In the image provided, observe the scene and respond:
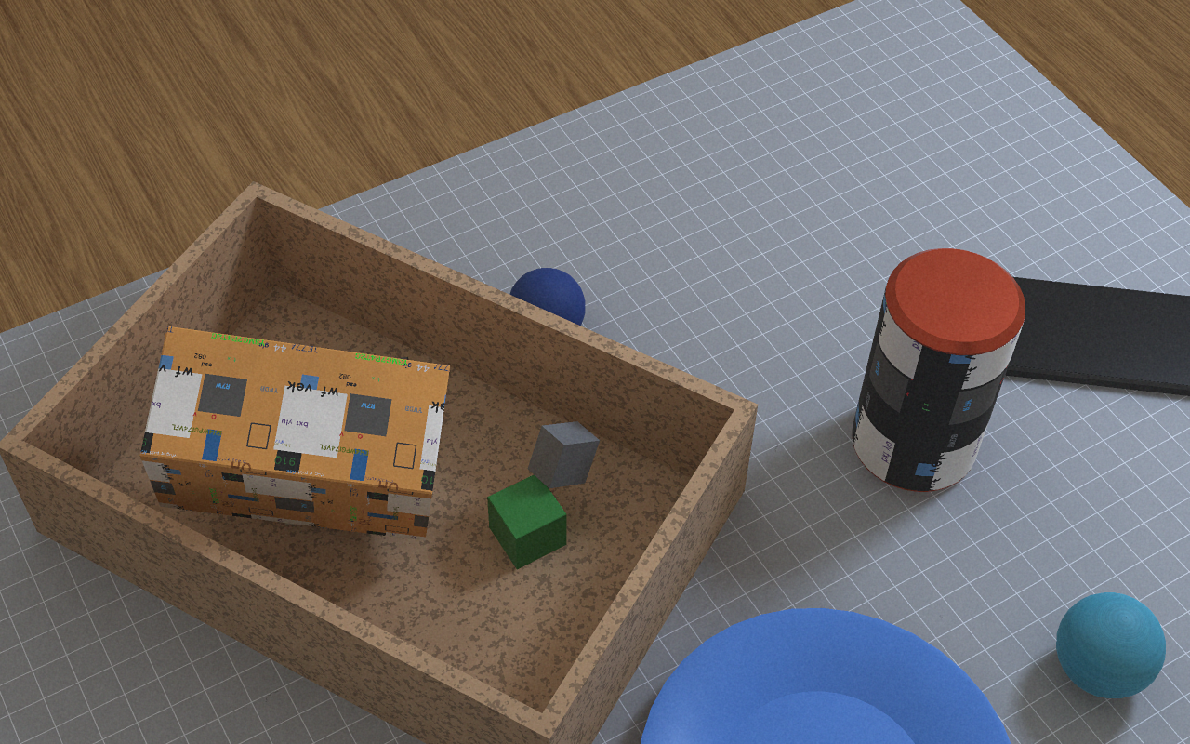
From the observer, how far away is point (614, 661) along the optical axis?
0.725m

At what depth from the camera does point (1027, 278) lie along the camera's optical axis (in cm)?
92.2

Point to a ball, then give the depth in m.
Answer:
(1111, 645), 0.736 m

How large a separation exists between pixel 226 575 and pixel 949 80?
0.572 metres

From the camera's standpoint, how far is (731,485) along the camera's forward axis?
2.631 feet

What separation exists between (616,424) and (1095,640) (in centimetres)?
25.8

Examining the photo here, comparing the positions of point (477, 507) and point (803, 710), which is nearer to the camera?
point (803, 710)

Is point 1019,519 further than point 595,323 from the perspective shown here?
No

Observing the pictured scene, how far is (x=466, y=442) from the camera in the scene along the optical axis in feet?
2.795

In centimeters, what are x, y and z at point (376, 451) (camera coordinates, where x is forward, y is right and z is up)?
(72.2, -9.8, -3.5)

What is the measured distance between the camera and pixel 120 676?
30.26 inches

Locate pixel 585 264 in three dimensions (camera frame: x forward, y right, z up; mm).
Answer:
(934, -6, 62)

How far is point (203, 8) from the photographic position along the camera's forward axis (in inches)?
81.03

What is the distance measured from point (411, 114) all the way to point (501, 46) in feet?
0.536

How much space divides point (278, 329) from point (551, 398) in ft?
0.535

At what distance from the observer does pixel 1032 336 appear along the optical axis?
89.6cm

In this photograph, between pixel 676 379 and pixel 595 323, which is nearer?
pixel 676 379

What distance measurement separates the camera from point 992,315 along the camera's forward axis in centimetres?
75.5
